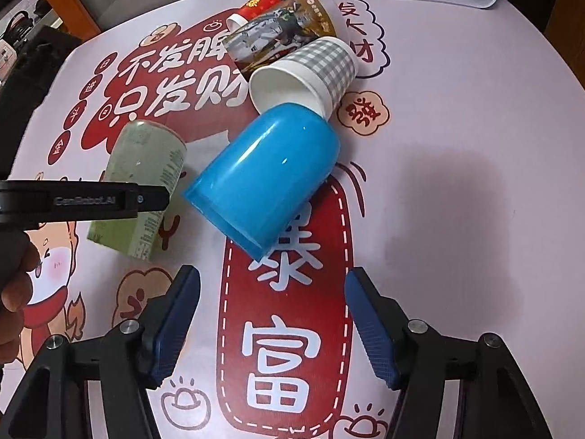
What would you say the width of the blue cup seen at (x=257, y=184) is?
Approx. 6.1 cm
